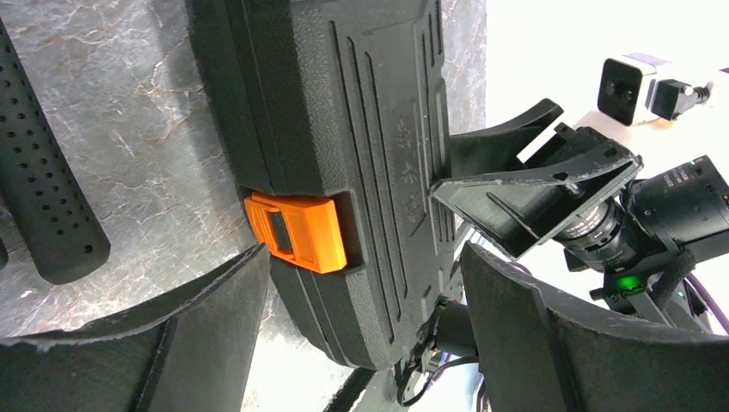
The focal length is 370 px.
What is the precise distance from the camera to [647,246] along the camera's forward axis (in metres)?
0.304

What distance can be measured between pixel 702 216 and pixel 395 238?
0.233m

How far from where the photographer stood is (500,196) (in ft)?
0.833

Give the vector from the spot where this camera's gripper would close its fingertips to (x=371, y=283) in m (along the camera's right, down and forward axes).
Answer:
(0.003, 0.022, 0.047)

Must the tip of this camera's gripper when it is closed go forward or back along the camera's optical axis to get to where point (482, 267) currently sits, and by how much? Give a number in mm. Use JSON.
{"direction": "back", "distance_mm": 27}

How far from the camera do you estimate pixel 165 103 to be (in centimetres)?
15.6

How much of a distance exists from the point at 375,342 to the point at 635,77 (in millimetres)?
246

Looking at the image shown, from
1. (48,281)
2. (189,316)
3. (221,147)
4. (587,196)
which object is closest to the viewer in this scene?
(189,316)

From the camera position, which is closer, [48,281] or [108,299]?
[48,281]

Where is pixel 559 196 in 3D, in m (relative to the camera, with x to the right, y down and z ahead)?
(0.128, -0.007, 0.252)

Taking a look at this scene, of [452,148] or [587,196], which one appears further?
[452,148]

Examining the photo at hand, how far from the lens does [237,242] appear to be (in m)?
0.199

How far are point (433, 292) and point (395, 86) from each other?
15.8cm

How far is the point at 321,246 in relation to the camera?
0.173 m

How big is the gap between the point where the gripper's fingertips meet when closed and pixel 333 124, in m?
0.054

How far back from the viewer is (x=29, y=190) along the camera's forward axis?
11.2 centimetres

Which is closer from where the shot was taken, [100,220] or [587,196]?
[100,220]

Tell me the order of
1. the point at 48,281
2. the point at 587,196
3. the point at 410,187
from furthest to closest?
1. the point at 587,196
2. the point at 410,187
3. the point at 48,281

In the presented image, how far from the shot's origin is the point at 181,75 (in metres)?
0.161

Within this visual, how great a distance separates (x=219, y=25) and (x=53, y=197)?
84 millimetres

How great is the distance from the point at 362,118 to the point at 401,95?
0.040 meters

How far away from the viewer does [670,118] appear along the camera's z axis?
0.247 meters

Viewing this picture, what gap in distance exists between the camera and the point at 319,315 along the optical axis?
0.217 meters

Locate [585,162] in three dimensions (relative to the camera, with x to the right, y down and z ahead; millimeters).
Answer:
(136, -29, 234)

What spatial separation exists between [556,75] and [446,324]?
15.64 inches

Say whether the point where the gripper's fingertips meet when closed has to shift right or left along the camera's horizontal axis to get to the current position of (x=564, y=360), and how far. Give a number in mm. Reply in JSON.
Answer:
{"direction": "right", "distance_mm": 39}

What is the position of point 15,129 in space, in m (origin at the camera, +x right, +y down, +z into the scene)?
(-0.103, -0.023, 0.107)
